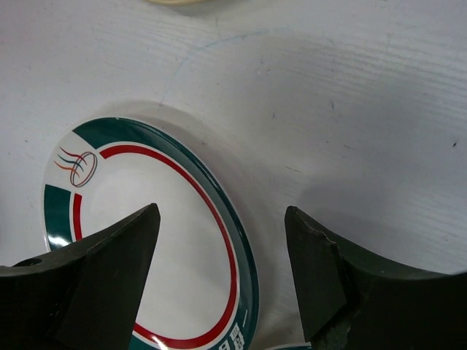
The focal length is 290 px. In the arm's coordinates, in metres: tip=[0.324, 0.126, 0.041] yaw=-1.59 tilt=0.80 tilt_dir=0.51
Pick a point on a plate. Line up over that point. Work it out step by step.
Plate: at (114, 165)
Spot straight below the gripper: (226, 208)
Offset right in the image ≈ -0.103 m
Offset up in the image ≈ 0.012 m
Image right, in the arm's axes = (cos(yaw), sin(yaw)) = (cos(-1.59), sin(-1.59)) = (-0.019, -1.000)
Image up, in the arm's axes = (-sin(yaw), cos(yaw)) = (1.000, -0.019)
Move = offset right × image right + offset up × image up = -0.103 × (-0.019, -1.000) + 0.012 × (1.000, -0.019) = (0.014, 0.103) m
Target = tip + move = (0.324, 0.126) + (0.014, 0.103) = (0.338, 0.229) m
Length of the move = √(0.014² + 0.103²) = 0.104 m
Lined up before moving (within 0.02 m)? 0.104 ≥ 0.02, so no
